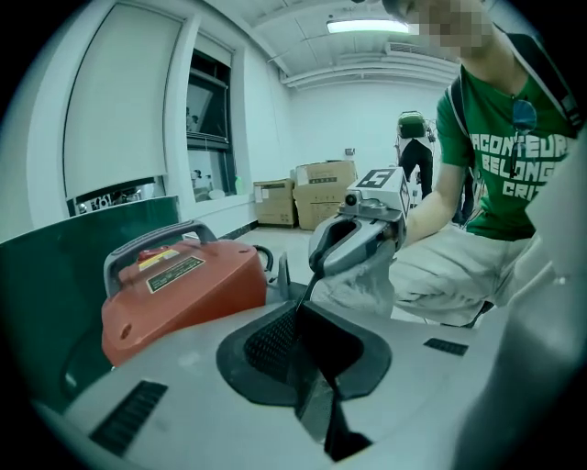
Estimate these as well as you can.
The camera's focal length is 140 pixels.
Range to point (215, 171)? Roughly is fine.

140 cm.

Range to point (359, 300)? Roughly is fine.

13 cm.

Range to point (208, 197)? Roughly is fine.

131 cm.

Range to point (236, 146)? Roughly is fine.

141 cm.

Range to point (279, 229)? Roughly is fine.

150 cm.

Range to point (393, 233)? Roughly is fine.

17 cm.

